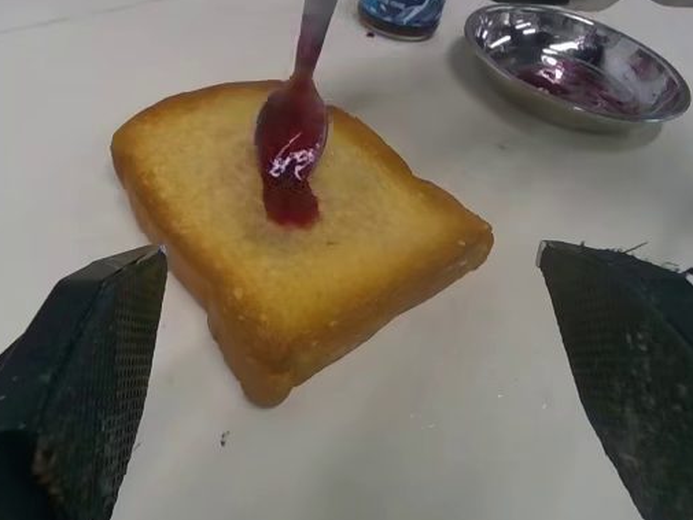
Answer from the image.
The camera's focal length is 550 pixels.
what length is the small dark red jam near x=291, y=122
56 millimetres
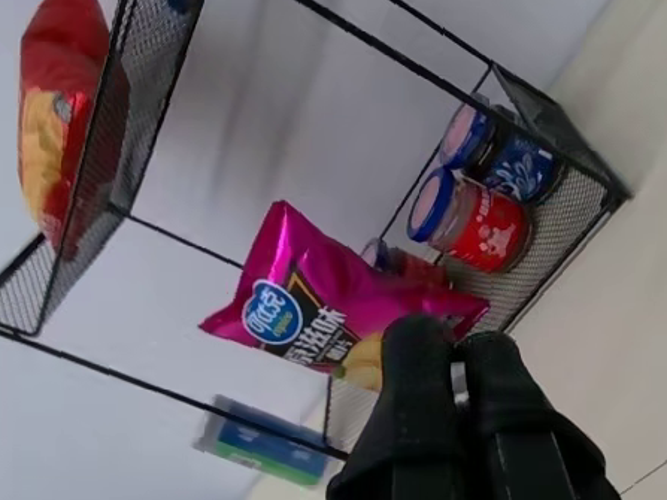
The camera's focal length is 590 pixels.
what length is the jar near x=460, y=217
93 millimetres
